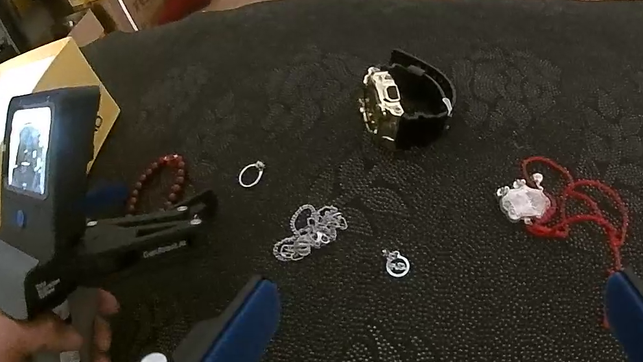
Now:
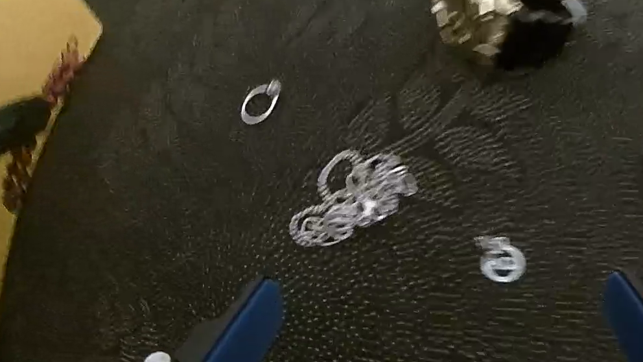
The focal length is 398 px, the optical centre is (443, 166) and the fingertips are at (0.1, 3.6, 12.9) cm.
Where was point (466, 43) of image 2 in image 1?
[377, 135]
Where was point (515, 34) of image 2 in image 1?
[404, 128]
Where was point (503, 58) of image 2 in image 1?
[399, 143]
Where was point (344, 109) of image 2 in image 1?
[306, 178]
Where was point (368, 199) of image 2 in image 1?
[319, 231]
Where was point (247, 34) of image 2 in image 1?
[238, 125]
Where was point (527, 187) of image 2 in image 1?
[415, 222]
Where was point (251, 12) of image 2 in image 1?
[240, 109]
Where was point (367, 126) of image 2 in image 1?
[320, 188]
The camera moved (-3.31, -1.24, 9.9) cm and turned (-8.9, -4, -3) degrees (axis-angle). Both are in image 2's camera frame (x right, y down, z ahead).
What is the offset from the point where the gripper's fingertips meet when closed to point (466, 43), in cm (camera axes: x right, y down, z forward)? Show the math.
Match in image 1: (377, 135)
Lens distortion: small
Corrected for the turn = (377, 135) rotated by (8.9, 4, 3) degrees = (407, 69)
Parallax in x = 407 - 466 = -59 px
Pixels from centre = 407 - 443 = -36 px
Depth = (focal length · move right - pixels from centre · move ahead) / parallax = (398 · (-3.31) - (-36) · 9.9) / (-59) = (-1317.38 - (-356.4)) / (-59) = -960.98 / (-59) = 16.3 cm
Right of the camera ≈ 1.0 cm
Down from the camera ≈ -5.2 cm
Offset = (right, down, depth) - fingertips = (1.0, -5.2, 16.3) - (0.1, 3.6, 12.9) = (0.9, -8.8, 3.4) cm
Between the fingers? no
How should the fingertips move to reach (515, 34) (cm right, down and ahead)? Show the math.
Match in image 1: (404, 128)
Lens distortion: small
Corrected for the turn = (404, 128) rotated by (8.9, 4, 3) degrees = (435, 63)
Parallax in x = 435 - 515 = -80 px
Pixels from centre = 435 - 443 = -8 px
Depth = (focal length · move right - pixels from centre · move ahead) / parallax = (398 · (-3.31) - (-8) · 9.9) / (-80) = (-1317.38 - (-79.2)) / (-80) = -1238.18 / (-80) = 15.5 cm
Right of the camera ≈ 2.9 cm
Down from the camera ≈ -5.4 cm
Offset = (right, down, depth) - fingertips = (2.9, -5.4, 15.5) - (0.1, 3.6, 12.9) = (2.8, -9.0, 2.6) cm
Between the fingers? no
